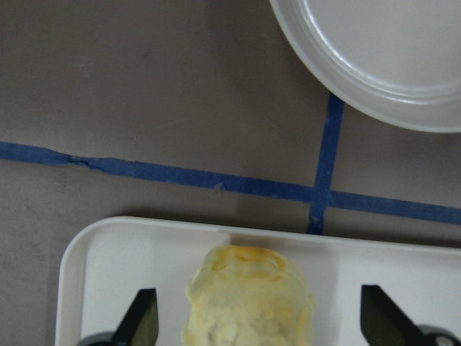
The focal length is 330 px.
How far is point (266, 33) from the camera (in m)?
0.192
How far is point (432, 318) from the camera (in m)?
0.209
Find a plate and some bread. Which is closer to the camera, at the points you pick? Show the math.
Plate: at (386, 55), depth ≈ 19.3 cm
Bread: at (250, 297), depth ≈ 16.4 cm
Comparison: 16.4 < 19.3
Closer to the camera: bread
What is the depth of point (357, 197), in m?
0.203
